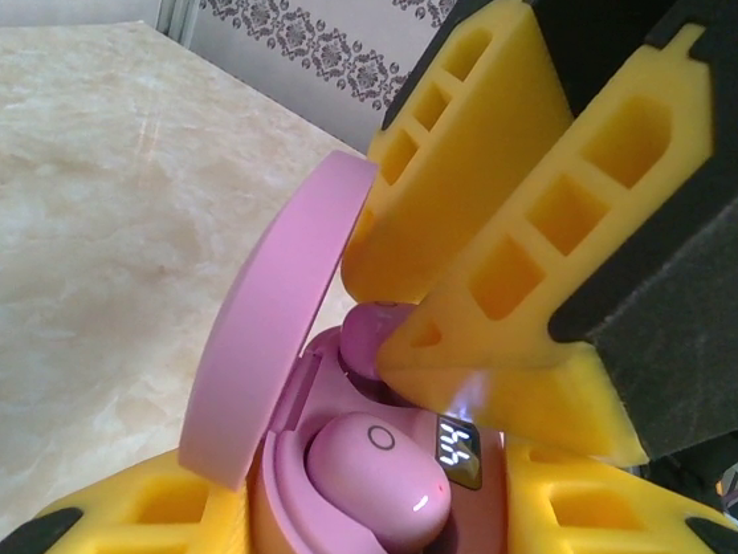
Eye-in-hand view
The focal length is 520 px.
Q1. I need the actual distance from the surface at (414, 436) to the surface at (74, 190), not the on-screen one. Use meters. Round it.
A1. 0.40 m.

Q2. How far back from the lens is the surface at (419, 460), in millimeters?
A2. 73 mm.

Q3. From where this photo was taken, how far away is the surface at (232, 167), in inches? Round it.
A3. 20 in.

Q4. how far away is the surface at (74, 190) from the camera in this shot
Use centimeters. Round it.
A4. 40 cm.

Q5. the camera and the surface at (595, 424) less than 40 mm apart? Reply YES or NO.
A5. NO.

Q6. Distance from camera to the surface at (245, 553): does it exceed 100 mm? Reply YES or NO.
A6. NO.

